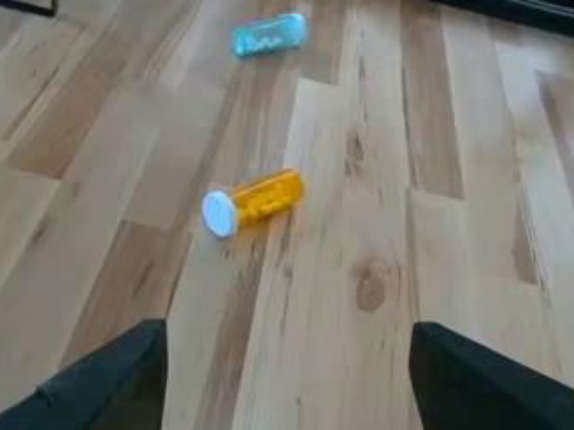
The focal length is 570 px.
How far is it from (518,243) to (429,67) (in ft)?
0.679

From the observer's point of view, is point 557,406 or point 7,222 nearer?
point 557,406

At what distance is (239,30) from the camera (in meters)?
0.479

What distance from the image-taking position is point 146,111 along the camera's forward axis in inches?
16.09

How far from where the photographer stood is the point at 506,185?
0.443 meters

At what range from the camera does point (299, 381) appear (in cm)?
29.0

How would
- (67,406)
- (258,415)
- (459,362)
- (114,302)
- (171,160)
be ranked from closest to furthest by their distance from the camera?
(67,406) < (459,362) < (258,415) < (114,302) < (171,160)

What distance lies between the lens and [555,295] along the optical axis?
374mm

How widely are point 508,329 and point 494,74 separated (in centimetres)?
29.5

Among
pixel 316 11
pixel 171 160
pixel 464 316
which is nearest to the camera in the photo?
pixel 464 316

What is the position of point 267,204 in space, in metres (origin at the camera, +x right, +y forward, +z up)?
(-0.013, 0.354, 0.006)

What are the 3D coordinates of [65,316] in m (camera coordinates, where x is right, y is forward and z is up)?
(-0.114, 0.284, -0.053)

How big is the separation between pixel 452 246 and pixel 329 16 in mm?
284

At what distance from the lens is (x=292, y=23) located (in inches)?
19.47

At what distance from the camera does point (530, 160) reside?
0.472m

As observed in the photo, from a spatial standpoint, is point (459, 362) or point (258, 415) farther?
point (258, 415)

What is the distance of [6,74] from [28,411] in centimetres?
39.8

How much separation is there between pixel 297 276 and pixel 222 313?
54 mm

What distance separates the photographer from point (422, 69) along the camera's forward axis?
0.531 meters

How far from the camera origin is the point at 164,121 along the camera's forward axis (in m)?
0.404

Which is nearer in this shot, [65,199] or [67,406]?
[67,406]

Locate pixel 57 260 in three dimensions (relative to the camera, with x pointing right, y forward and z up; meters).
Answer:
(-0.127, 0.305, -0.025)

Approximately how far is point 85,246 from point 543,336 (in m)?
0.276
